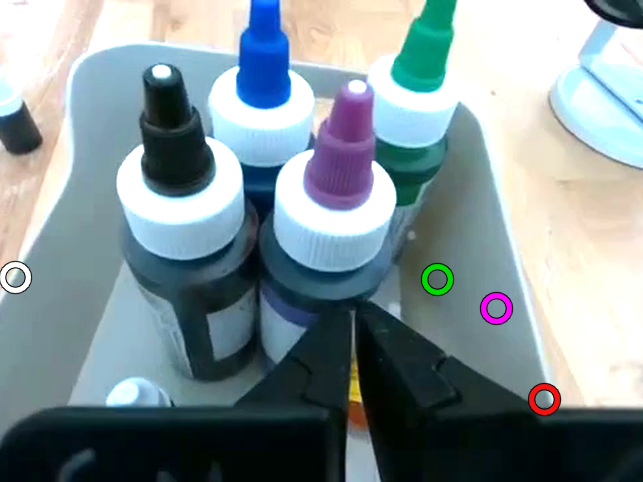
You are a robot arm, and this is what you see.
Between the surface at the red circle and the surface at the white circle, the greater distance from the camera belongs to the surface at the white circle.
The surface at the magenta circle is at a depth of 12.1 centimeters.
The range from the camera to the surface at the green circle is 16.4 centimeters.
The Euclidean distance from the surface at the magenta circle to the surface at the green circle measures 4.3 centimeters.
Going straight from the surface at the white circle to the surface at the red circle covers 14.0 centimeters.
